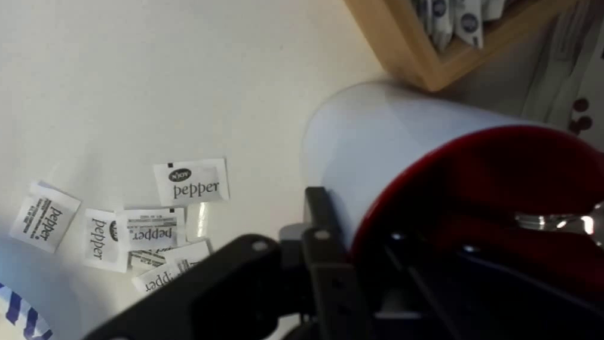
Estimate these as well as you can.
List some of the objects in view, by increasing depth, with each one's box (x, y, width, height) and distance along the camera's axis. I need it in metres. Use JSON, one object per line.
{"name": "white paper packet", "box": [154, 158, 75, 48], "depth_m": 0.239}
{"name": "white paper packet", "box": [9, 182, 71, 71], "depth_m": 0.241}
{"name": "white paper packet", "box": [119, 207, 67, 44], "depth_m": 0.246}
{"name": "white paper packet", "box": [82, 209, 46, 63], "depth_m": 0.250}
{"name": "white paper packet", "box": [161, 241, 49, 26], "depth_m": 0.254}
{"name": "white paper packet", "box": [129, 247, 44, 23], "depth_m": 0.256}

